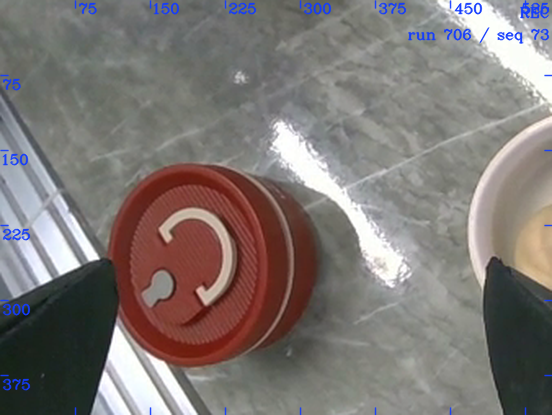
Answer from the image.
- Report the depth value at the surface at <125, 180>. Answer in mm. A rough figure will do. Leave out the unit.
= 481
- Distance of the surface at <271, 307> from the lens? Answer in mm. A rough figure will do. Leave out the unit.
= 350
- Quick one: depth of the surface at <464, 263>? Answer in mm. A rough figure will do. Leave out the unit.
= 354
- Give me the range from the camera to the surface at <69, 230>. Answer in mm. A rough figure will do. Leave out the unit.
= 505
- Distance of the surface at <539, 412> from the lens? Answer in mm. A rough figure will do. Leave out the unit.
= 108
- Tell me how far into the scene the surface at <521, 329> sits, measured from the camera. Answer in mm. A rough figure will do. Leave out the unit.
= 118
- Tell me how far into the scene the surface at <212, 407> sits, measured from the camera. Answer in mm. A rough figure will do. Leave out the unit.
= 430
